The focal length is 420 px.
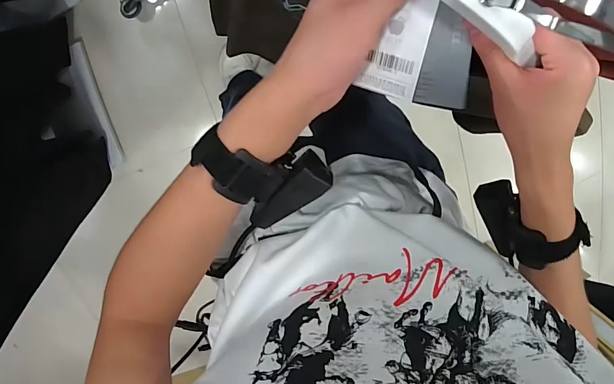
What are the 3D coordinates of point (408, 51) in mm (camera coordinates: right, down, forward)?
(67, -95, 265)

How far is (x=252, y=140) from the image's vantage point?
27.2 cm

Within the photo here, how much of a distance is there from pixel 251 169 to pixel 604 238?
2.536 meters

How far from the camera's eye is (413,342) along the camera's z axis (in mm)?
244

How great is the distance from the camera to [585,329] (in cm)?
29.8

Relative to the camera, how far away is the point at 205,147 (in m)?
0.275

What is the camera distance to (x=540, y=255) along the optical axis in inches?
11.22

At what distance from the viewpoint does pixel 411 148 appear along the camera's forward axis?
534 millimetres

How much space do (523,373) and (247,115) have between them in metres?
0.231

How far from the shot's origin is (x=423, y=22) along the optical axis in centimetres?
25.3

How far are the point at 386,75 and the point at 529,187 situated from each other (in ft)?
0.421

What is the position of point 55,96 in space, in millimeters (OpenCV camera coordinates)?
(-812, -278, 1120)

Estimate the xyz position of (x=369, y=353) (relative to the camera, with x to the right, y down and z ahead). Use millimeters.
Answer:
(35, 98, 238)

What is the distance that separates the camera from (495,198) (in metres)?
0.327

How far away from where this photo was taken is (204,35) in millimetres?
1134
